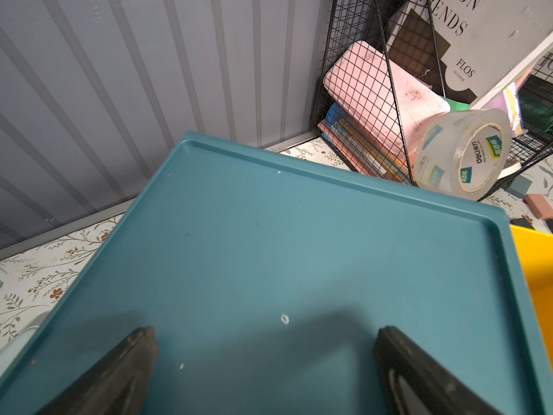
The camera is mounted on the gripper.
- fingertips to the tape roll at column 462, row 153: 313 mm
